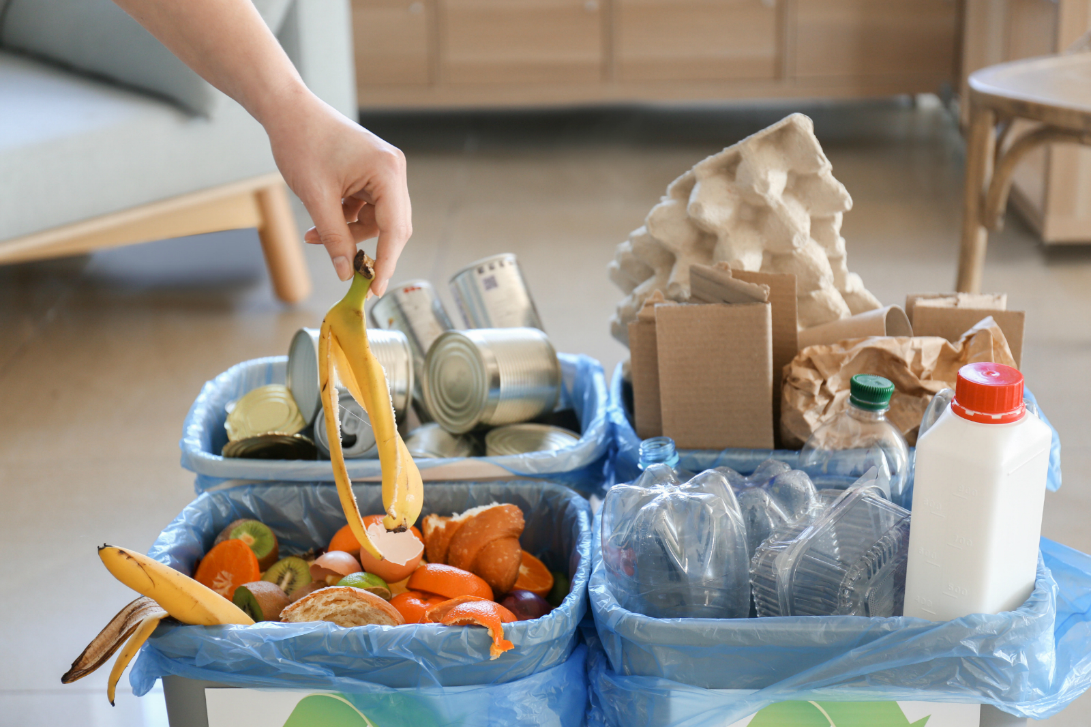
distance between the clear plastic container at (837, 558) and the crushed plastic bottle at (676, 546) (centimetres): 9.9
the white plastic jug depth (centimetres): 86.6
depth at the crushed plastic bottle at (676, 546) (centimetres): 95.2
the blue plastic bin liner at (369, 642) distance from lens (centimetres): 92.5
